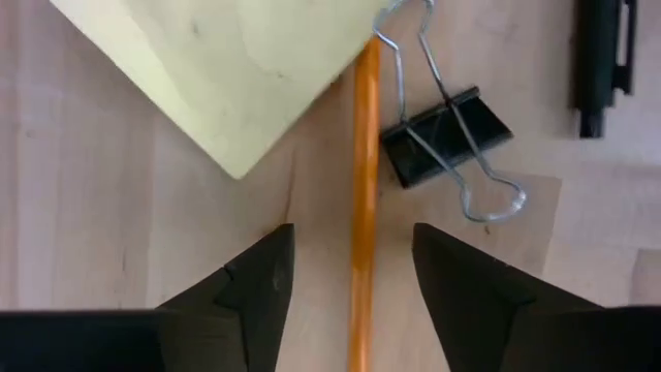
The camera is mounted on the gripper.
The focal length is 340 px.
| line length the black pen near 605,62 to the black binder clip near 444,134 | 5 cm |
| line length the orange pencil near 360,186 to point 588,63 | 8 cm |
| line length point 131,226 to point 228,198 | 3 cm |
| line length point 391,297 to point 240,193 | 6 cm |
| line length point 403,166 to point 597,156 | 6 cm |
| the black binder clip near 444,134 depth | 10 cm |
